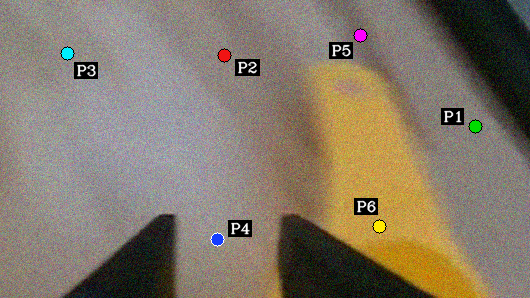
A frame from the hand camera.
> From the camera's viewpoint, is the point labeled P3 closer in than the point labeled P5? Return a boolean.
true
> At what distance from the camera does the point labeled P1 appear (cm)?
25.0 centimeters
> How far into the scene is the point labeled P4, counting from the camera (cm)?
19.6 centimeters
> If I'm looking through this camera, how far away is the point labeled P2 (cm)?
21.4 centimeters
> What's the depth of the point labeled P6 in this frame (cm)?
17.0 centimeters
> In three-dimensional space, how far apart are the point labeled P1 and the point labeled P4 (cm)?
13.3 centimeters
